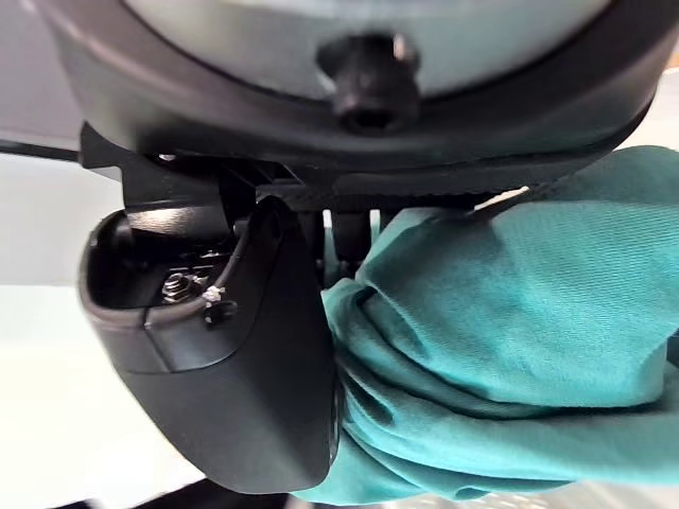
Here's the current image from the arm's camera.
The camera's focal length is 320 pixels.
At which pixel can you see the teal garment, and how far away, in centimeters? Answer: (500, 319), 7.5 cm
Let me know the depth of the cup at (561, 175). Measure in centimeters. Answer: I can't find the cup in this picture.
distance camera the spot at pixel (251, 432)
Measure in centimeters. Answer: The depth is 6.6 cm.
